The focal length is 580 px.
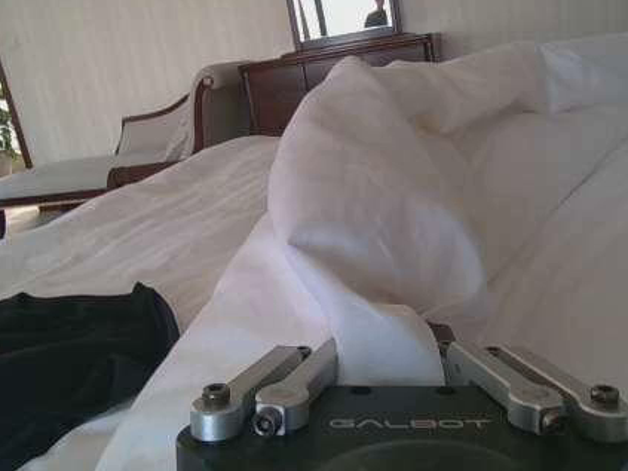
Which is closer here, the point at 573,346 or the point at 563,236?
the point at 573,346

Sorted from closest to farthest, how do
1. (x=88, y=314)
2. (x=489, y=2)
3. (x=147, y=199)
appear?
(x=88, y=314)
(x=147, y=199)
(x=489, y=2)

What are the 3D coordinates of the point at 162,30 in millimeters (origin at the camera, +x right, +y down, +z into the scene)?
(-1032, -1404, 3986)

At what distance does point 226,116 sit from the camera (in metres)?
3.53

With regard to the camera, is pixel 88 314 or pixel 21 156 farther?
pixel 21 156

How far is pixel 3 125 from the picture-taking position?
198.92 inches

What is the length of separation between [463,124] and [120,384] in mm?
374

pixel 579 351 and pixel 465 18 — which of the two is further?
pixel 465 18

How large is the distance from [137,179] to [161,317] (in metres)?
1.62

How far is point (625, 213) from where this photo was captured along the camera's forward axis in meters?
0.46

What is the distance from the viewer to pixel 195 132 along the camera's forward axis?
337.6 centimetres

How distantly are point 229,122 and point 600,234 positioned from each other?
10.763 feet

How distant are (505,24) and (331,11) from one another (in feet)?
3.52

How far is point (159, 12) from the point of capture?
394.4cm

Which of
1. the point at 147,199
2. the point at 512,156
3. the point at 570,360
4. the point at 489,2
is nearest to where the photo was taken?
the point at 570,360

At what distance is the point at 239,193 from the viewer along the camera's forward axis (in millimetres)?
1171

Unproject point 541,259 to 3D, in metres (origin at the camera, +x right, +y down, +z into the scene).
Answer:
(0.174, 0.018, 0.436)

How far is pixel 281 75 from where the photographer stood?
337.3 centimetres

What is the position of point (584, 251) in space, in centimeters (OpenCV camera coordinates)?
(20.2, 1.3, 42.2)

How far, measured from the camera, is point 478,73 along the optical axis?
1.796ft

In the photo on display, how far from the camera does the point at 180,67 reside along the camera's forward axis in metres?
4.04

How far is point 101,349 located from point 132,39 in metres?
3.96

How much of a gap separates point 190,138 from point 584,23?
94.01 inches
